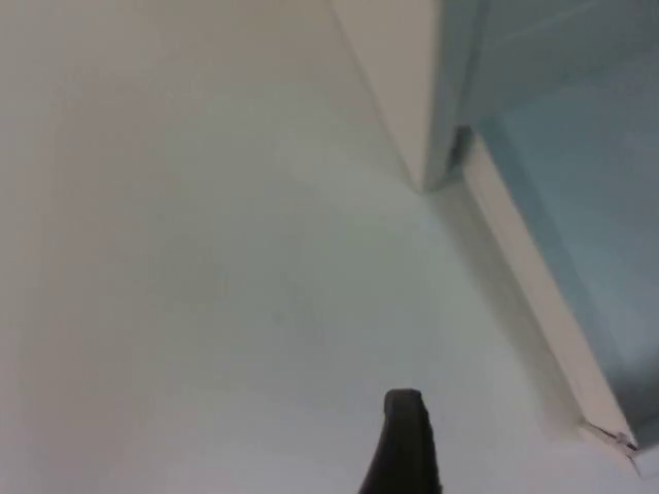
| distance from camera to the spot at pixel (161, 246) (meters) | 0.406 |
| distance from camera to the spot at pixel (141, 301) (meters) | 0.402 |
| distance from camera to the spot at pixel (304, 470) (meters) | 0.376 |
